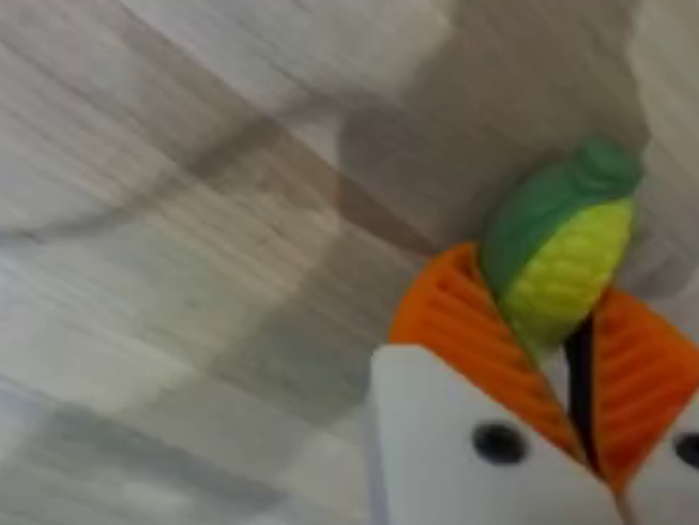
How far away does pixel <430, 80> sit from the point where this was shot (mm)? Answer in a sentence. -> I'd say 167 millimeters.
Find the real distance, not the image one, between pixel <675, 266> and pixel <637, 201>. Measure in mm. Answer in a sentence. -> They're about 28 millimeters apart.
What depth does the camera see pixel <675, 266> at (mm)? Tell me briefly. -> Approximately 204 millimeters.
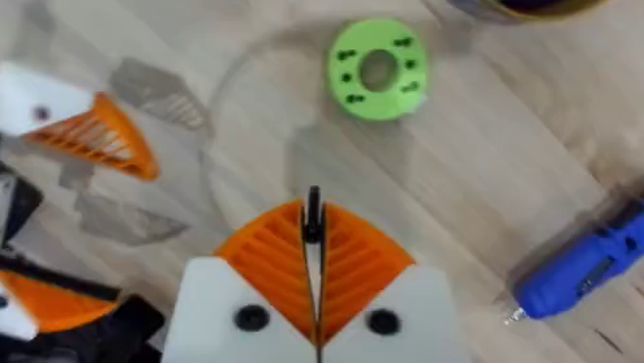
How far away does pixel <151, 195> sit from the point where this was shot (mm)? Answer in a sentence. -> I'd say 467 millimeters.
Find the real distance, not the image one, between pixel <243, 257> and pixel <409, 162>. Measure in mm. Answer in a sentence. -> They're about 325 millimeters apart.
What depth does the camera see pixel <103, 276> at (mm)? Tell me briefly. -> Approximately 489 millimeters.
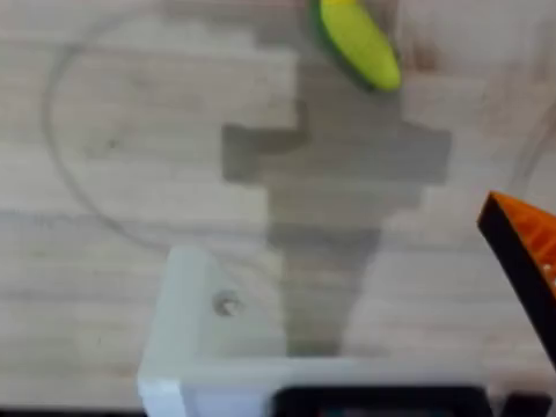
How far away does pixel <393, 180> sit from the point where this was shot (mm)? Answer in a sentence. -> I'd say 355 millimeters.
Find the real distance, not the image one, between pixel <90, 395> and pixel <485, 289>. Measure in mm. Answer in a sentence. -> They're about 381 millimeters apart.
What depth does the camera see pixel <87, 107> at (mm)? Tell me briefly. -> Approximately 335 millimeters.
